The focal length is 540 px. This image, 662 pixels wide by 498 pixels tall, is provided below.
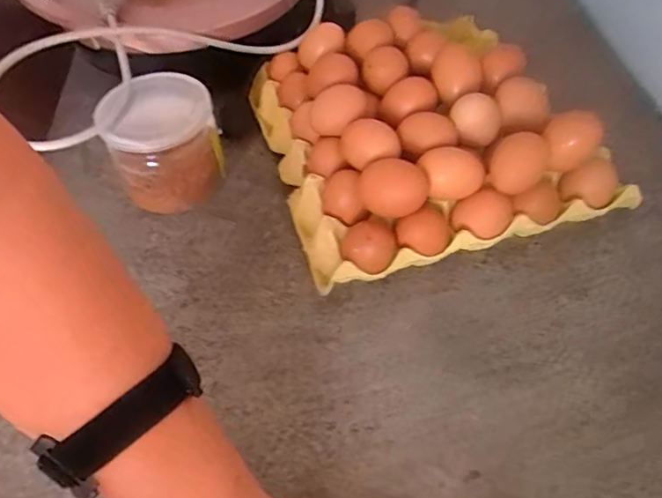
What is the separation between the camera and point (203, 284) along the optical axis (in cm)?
45.9

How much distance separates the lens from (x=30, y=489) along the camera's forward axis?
0.355 meters

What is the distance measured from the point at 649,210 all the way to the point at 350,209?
0.268 metres

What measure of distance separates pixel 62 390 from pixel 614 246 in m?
0.434

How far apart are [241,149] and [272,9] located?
0.529 feet

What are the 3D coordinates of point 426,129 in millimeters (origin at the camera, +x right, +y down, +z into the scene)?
(78, -97, 445)

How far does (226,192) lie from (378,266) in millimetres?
191

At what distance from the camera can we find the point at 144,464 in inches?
9.55

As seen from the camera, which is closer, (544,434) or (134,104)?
(544,434)

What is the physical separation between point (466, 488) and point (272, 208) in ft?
0.926

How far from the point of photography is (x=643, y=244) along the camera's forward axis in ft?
1.538

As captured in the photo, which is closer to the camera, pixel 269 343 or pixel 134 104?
pixel 269 343

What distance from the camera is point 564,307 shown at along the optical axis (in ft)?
1.422

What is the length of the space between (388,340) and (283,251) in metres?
0.125

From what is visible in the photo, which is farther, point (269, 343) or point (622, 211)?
point (622, 211)

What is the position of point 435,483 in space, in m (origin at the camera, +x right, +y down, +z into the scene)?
(0.068, 0.154, 0.354)

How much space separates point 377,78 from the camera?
507 mm

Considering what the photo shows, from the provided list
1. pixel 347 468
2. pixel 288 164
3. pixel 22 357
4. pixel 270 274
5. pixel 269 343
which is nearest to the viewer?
pixel 22 357

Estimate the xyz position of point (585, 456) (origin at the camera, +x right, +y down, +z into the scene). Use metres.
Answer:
(0.169, 0.138, 0.363)

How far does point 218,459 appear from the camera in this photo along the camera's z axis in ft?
0.868

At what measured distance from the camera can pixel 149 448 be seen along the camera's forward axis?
9.57 inches

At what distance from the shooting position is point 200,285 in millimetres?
459

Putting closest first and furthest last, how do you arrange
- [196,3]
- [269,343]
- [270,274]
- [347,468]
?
[347,468]
[269,343]
[270,274]
[196,3]
